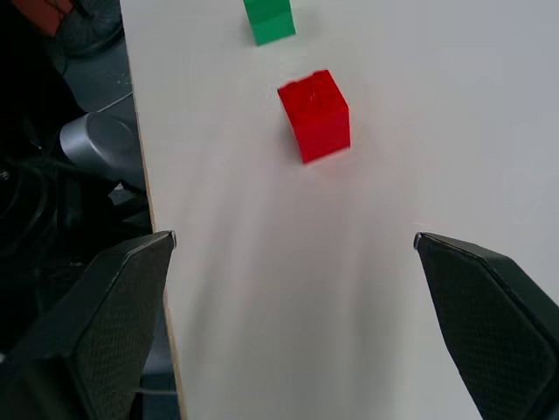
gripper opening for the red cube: 0.029 meters.
